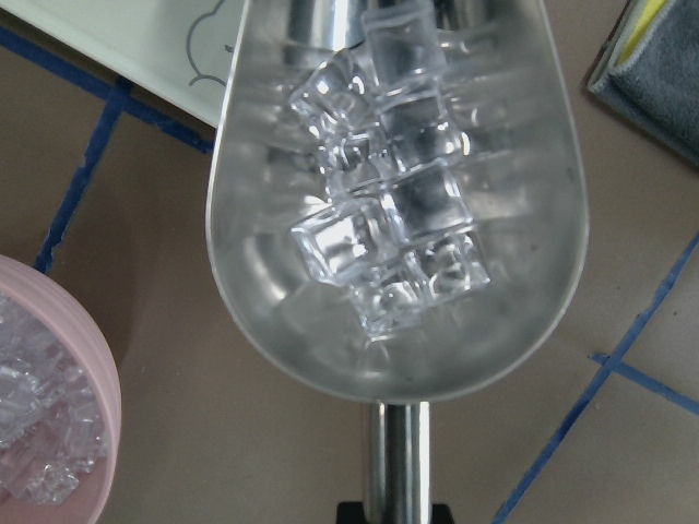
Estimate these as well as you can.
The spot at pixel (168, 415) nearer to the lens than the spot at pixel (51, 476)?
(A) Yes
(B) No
B
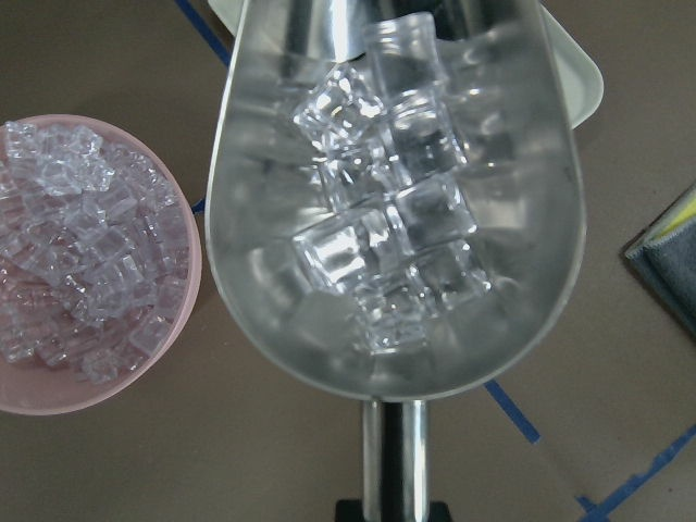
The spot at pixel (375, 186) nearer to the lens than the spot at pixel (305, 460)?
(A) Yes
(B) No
A
